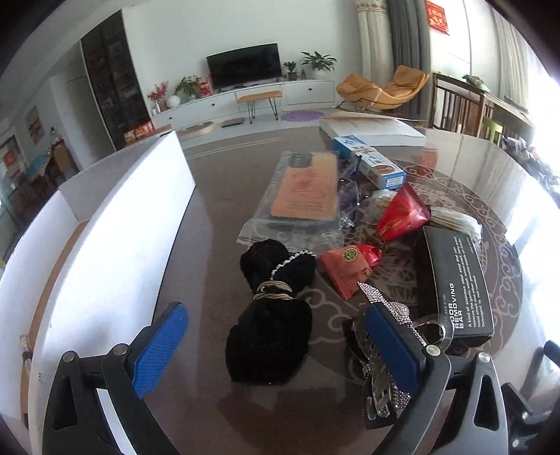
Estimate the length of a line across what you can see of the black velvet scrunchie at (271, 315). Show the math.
True span ≈ 4.5 cm
Opposite edges: (245, 309), (312, 320)
Span in the image = √((312 - 245)² + (320 - 309)²) = 68 px
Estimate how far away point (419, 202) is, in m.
0.168
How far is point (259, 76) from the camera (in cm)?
210.6
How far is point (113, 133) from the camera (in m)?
2.232
